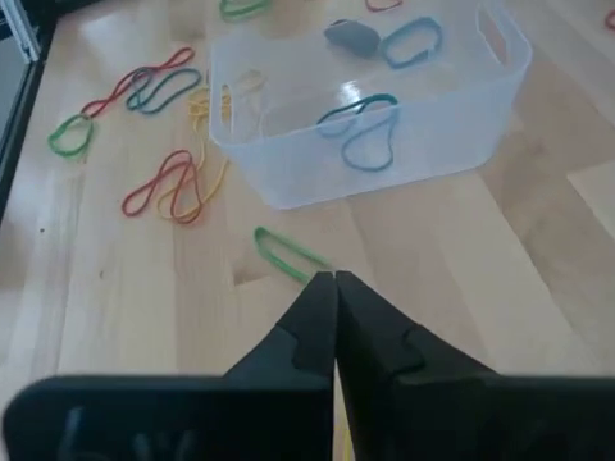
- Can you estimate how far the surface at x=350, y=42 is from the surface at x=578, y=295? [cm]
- 30.0 centimeters
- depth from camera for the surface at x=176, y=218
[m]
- 0.339 meters
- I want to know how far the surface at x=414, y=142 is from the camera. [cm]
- 26.9 centimeters
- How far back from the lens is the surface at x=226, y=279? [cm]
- 29.7 centimeters
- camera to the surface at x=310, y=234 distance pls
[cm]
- 30.2 centimeters
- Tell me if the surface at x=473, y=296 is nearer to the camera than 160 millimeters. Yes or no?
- no
